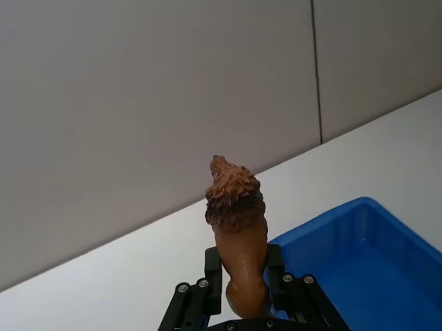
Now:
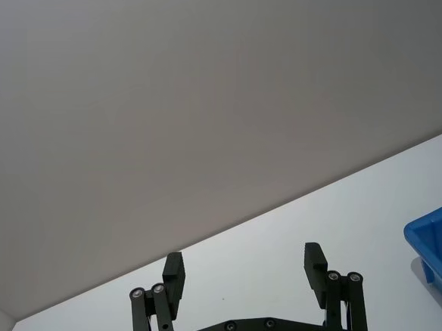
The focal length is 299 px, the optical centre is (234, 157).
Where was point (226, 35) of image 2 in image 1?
[70, 46]
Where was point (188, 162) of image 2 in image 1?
[22, 186]
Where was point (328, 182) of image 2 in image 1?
[188, 204]
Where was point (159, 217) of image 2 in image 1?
out of view
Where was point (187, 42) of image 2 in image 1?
[16, 47]
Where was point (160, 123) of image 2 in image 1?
out of view
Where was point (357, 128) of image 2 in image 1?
[216, 152]
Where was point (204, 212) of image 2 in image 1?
[45, 242]
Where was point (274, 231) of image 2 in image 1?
[127, 260]
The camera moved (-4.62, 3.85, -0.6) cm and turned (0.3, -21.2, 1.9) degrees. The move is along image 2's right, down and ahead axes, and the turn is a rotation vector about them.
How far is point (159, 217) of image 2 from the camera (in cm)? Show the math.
Same point in image 1: out of view, so can't triangulate
Estimated depth ≈ 49.1 cm
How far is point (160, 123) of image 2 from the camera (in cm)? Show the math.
Same point in image 1: out of view, so can't triangulate
Estimated depth ≈ 42.5 cm
